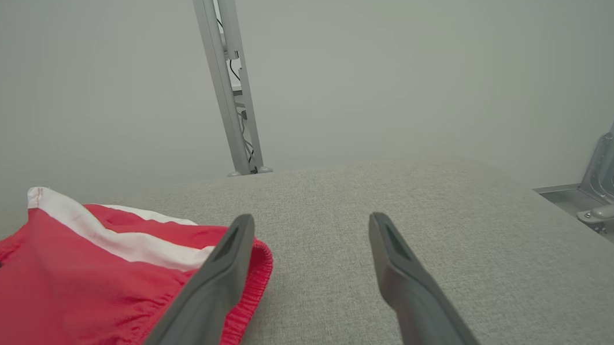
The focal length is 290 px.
**Question:** camera to point (23,158) longer than camera to point (526,266)? Return JSON.
**Answer:** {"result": true}

**Question:** How much distance separates the camera from point (144,3)? (Unit: meters) Return JSON.
**Answer:** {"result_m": 0.549}

**Question:** Depth estimate for point (609,82), please. (Unit: meters) Return JSON.
**Answer:** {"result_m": 0.695}

**Question:** Give the depth of point (287,6) relative to the camera. (Unit: meters) Return JSON.
**Answer:** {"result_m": 0.581}

**Question:** Say the depth of point (546,86). (Unit: meters) Return JSON.
**Answer:** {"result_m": 0.691}

**Question:** Give the depth of point (358,11) relative to the camera. (Unit: meters) Return JSON.
**Answer:** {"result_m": 0.595}

